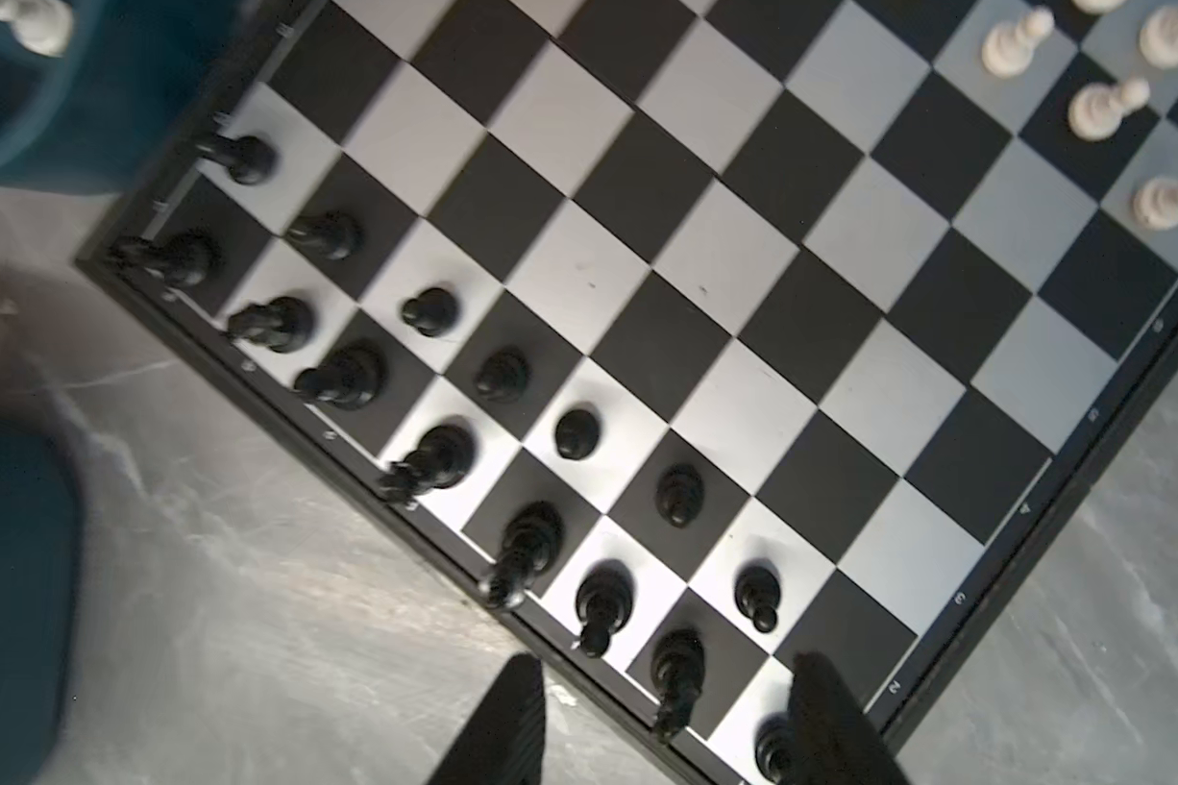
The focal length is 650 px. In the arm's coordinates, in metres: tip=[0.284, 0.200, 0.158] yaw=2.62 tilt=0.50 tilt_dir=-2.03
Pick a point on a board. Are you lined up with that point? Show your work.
Board: at (664, 208)
Where the gripper would land: (671, 492)
Gap right in the picture ~ -0.002 m
Gap up in the picture ~ 0.088 m
Picture right, in the arm's axes = (cos(yaw), sin(yaw)) = (cos(2.62), sin(2.62)) = (-0.867, 0.498)
Picture up, in the arm's axes = (-sin(yaw), cos(yaw)) = (-0.498, -0.867)
Move = gap right * picture right + gap up * picture up = -0.002 * (-0.867, 0.498) + 0.088 * (-0.498, -0.867) = (-0.042, -0.077) m
Goal = tip + move = (0.284, 0.200) + (-0.042, -0.077) = (0.242, 0.123) m
Distance to move = sqrt((-0.042)**2 + (-0.077)**2) = 0.088 m
Lined up (within 0.02 m)? 0.088 >= 0.02, so no
